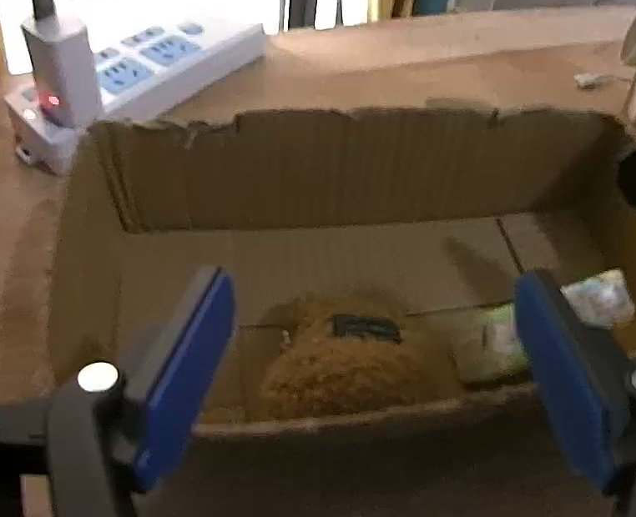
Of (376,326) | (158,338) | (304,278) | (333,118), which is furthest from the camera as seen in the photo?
(304,278)

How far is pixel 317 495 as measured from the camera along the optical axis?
0.18m

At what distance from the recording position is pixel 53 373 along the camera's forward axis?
0.14m

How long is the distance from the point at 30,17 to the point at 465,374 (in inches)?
11.25

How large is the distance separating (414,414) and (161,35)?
0.31 meters

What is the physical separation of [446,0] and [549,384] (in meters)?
1.20

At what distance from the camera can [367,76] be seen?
0.36 metres

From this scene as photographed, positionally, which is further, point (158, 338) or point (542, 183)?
point (542, 183)

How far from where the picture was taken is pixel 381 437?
19.2cm

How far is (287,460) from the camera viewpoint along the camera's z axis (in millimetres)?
191

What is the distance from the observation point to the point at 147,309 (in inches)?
8.71

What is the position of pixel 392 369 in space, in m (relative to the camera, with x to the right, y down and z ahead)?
(0.024, 0.038, 0.169)

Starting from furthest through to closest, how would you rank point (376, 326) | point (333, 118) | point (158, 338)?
point (333, 118)
point (376, 326)
point (158, 338)

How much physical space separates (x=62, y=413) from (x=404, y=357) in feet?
0.41

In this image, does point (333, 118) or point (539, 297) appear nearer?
point (539, 297)

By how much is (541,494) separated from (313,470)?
92mm

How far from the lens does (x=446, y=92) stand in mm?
353

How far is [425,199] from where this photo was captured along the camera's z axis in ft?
0.83

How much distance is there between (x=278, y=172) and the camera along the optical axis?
227 mm

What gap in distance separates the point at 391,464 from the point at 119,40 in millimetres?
316

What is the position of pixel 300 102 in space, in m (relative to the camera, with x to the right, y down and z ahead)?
(-0.013, -0.105, 0.335)

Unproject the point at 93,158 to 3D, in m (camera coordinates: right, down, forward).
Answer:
(-0.094, -0.038, 0.197)

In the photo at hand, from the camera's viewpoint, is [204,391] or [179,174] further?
[179,174]
